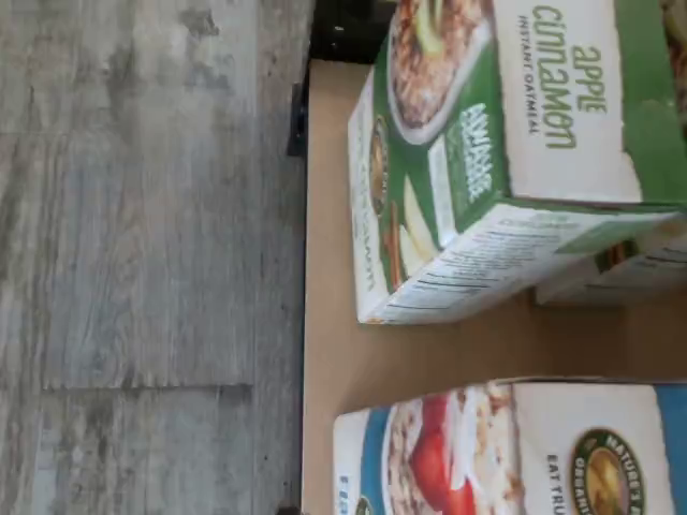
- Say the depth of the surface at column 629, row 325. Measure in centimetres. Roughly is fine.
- Approximately 41 centimetres.
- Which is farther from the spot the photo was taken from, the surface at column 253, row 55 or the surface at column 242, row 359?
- The surface at column 253, row 55.
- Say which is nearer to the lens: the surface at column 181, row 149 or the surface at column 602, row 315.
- The surface at column 602, row 315.
